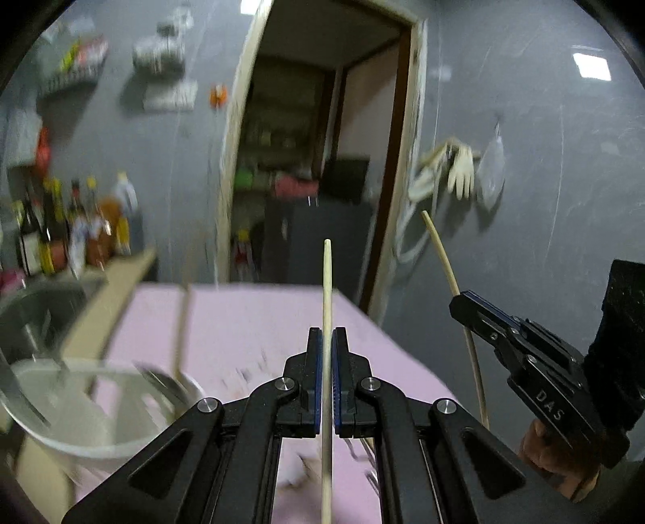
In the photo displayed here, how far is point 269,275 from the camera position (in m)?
1.59

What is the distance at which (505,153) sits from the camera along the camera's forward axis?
619 millimetres

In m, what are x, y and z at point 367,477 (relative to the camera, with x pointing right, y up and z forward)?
(0.043, -0.205, 0.180)

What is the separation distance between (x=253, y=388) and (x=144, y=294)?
326mm

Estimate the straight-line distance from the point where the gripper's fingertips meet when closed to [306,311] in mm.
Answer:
355

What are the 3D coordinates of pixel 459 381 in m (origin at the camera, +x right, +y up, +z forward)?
(0.554, -0.450, 0.830)

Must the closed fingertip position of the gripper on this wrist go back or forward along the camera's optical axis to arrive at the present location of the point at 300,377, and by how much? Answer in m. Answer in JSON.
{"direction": "back", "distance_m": 0.043}

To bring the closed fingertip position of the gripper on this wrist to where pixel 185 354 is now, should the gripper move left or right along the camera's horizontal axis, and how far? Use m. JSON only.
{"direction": "left", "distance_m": 0.198}

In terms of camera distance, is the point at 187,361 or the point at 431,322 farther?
the point at 431,322

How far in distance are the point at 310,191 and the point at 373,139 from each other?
61.4 centimetres

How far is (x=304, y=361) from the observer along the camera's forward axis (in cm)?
9.6

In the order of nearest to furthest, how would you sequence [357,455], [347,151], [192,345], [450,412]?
[450,412]
[357,455]
[192,345]
[347,151]

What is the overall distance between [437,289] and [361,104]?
1.36 m

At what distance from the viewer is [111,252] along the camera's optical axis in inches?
20.19

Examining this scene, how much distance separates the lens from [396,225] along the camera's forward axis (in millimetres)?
1016

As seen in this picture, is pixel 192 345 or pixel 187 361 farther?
pixel 192 345

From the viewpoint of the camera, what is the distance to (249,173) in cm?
173.7

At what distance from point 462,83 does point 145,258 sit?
1357 millimetres

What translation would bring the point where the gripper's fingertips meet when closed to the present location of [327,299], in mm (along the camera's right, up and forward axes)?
(2, 19, 11)

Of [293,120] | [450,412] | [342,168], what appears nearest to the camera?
[450,412]

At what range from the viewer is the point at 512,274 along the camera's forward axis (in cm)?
65.3

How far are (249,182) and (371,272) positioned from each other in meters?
1.20

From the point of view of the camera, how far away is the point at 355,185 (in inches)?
54.35

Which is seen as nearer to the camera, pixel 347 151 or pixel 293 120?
pixel 347 151

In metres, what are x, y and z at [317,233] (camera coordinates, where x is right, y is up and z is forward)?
(-0.033, 0.200, 1.277)

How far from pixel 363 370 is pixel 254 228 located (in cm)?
181.7

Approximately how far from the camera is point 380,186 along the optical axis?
128.0cm
